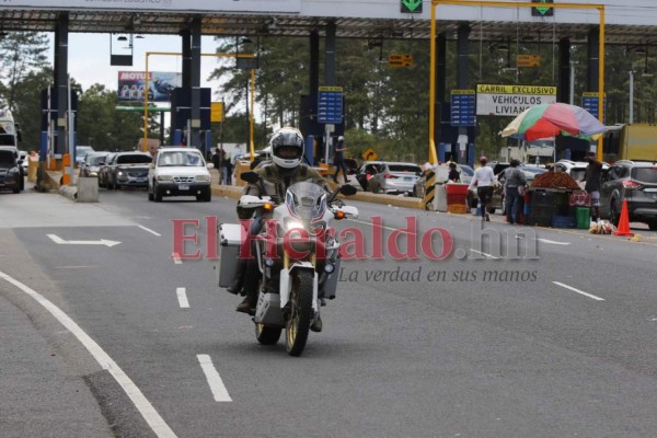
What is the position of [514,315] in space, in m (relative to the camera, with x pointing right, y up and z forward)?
(2.00, -1.04, 15.64)

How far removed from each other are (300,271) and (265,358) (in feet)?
3.35

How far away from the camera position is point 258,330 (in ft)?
42.3

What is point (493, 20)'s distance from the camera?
2378 inches

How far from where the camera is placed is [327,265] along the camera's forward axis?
11.8 metres

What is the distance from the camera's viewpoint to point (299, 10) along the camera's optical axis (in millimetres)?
59062

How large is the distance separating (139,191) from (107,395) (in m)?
47.7

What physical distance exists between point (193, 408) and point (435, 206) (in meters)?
32.8

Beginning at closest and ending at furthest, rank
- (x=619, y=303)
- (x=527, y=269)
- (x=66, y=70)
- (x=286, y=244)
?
(x=286, y=244), (x=619, y=303), (x=527, y=269), (x=66, y=70)

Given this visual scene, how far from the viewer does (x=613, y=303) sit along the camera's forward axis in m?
16.9

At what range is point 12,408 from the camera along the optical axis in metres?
9.61

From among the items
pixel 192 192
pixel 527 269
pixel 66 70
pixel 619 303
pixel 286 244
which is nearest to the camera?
pixel 286 244

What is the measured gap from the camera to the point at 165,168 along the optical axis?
1843 inches

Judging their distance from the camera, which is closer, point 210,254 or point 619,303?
point 619,303

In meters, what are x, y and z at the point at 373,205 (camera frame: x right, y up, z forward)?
(1.47, 0.44, 46.94)

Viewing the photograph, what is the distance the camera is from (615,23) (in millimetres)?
61938

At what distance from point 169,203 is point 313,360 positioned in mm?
33883

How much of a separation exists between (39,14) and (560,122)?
31.5m

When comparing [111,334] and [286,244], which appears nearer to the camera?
[286,244]

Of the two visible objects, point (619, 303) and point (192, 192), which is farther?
point (192, 192)

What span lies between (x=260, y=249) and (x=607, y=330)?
4111mm

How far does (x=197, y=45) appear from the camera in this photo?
199ft

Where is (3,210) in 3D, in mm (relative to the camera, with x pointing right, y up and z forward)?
(-8813, 223, 39438)
